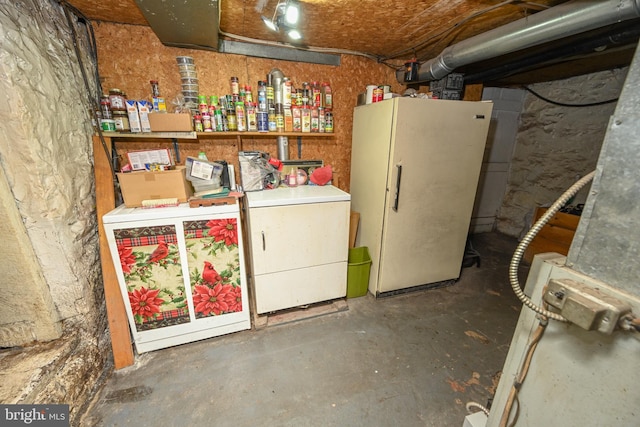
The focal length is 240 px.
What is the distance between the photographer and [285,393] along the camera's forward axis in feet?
4.65

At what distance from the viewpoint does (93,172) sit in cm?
159

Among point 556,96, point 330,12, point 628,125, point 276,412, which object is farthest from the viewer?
point 556,96

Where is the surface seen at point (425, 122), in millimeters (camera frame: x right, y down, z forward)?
(801, -691, 1841)

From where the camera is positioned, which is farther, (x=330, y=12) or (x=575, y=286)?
(x=330, y=12)

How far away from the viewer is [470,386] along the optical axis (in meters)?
1.47

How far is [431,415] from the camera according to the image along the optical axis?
131 centimetres

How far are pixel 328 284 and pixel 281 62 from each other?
1984 mm

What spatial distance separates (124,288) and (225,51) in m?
1.90

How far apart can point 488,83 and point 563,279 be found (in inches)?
127

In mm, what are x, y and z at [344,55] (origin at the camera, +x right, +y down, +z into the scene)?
(232, -1493, 2291)

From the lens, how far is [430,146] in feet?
6.26

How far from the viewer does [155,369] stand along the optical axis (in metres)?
1.55

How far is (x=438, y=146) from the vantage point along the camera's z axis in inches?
76.1

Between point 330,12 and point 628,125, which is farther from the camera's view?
point 330,12

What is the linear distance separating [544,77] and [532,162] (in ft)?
3.47

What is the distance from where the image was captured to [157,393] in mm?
1408

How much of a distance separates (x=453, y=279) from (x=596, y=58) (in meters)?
2.34

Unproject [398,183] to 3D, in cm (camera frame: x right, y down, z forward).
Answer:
(62, -24, 191)

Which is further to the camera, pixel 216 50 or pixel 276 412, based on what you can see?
pixel 216 50

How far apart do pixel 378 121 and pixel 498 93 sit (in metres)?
2.54

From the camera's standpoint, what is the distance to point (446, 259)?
7.64 ft

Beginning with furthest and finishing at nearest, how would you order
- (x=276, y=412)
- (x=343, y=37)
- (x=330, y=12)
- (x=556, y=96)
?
(x=556, y=96)
(x=343, y=37)
(x=330, y=12)
(x=276, y=412)
